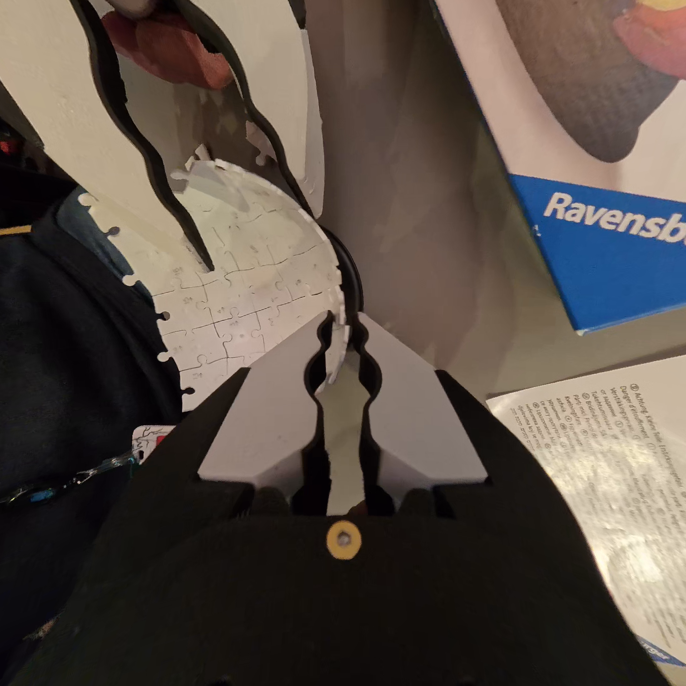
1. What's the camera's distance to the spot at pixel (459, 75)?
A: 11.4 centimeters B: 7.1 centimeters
A
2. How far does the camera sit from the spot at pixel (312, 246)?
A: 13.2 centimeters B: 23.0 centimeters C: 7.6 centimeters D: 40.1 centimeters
A
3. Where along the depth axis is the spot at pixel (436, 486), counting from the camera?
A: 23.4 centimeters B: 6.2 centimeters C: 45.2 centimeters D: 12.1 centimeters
B
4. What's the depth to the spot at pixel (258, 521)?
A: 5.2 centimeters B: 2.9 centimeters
A
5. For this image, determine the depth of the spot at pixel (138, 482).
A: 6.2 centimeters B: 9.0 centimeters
A
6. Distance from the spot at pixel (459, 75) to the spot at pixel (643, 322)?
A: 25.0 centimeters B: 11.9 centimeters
B
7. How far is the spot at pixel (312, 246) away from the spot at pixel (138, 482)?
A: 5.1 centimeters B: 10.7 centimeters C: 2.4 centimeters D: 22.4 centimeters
B
